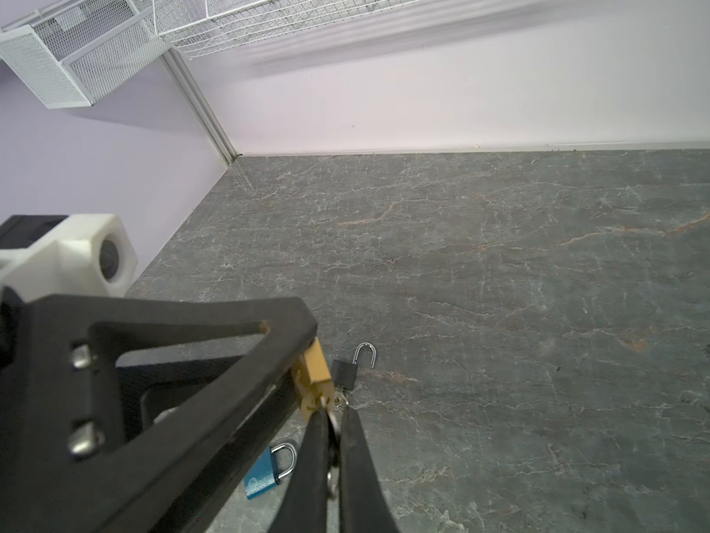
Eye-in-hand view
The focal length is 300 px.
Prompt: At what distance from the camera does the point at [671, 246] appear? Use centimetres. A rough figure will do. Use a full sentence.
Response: The range from the camera to the point at [671, 246] is 38cm.

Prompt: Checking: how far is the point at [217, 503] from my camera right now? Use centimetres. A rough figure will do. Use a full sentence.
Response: The point at [217, 503] lies at roughly 9cm from the camera.

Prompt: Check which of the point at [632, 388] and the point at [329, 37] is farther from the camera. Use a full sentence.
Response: Measured from the camera, the farther of the point at [632, 388] and the point at [329, 37] is the point at [329, 37].

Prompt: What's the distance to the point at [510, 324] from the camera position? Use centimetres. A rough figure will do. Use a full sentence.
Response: The camera is separated from the point at [510, 324] by 37cm.

